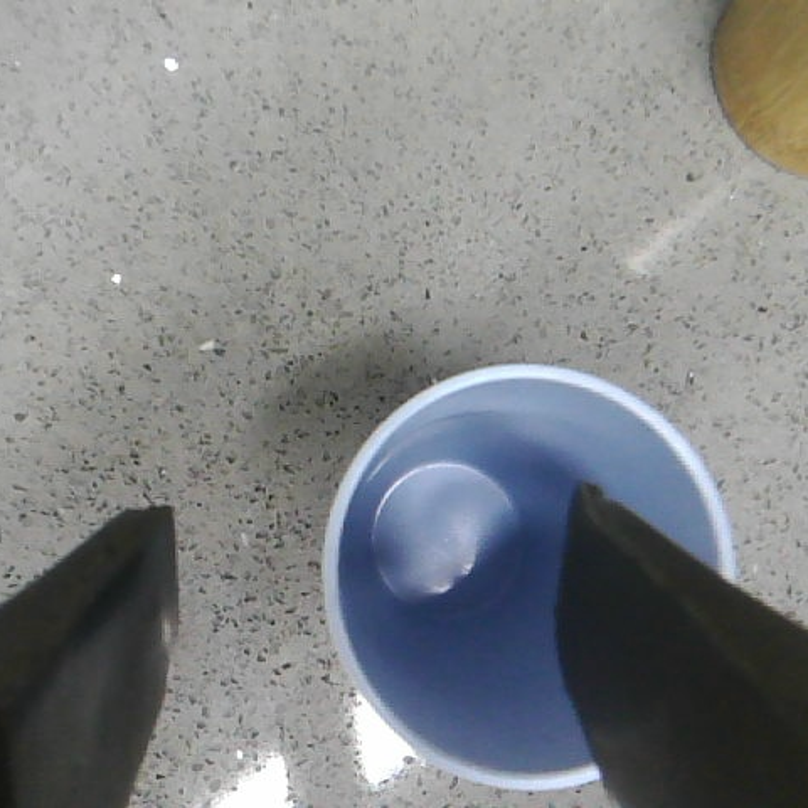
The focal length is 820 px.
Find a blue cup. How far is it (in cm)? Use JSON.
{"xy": [451, 505], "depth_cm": 26.3}
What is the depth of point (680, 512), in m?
0.177
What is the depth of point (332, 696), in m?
0.253
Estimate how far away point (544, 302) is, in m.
0.276
